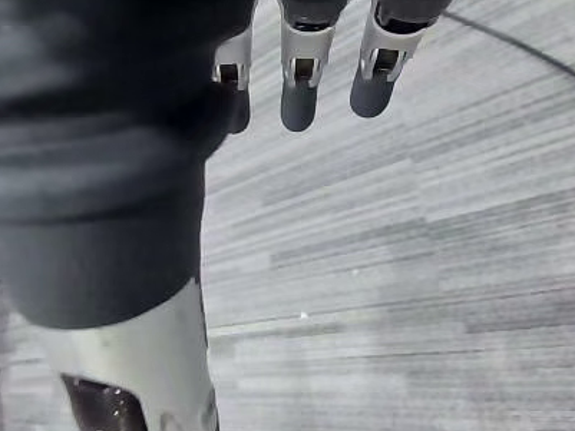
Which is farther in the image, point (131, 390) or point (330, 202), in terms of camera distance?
point (330, 202)

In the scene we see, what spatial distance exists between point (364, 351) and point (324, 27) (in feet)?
1.87

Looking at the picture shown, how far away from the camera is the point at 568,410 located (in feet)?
1.63

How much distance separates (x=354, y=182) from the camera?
2.227 feet

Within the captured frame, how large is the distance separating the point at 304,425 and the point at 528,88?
0.56 m

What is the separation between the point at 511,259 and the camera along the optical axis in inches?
21.36

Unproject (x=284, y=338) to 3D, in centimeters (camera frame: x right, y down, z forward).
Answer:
(-0.7, 20.3, 72.5)

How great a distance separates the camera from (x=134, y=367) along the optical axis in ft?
0.20

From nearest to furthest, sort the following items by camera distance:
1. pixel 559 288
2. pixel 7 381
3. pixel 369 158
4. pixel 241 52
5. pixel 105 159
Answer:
pixel 105 159, pixel 241 52, pixel 559 288, pixel 369 158, pixel 7 381

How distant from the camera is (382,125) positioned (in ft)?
2.17

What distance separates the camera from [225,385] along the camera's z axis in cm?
79.3

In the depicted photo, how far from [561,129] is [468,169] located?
0.345ft

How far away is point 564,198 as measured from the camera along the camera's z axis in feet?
1.70

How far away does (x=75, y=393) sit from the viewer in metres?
0.07

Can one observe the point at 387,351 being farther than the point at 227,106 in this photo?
Yes

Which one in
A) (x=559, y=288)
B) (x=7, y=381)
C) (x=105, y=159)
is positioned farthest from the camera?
(x=7, y=381)

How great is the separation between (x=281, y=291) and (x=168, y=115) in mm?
706

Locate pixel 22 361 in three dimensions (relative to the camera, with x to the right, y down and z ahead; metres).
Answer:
(-0.835, 0.461, 1.297)

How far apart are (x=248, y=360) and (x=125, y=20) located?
0.78 meters

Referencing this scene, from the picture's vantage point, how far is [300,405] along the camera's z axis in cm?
69.2

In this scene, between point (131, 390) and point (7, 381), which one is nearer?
point (131, 390)

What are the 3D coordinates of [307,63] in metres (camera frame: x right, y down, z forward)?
(0.007, -0.055, 0.157)

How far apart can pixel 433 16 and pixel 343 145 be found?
0.59 m
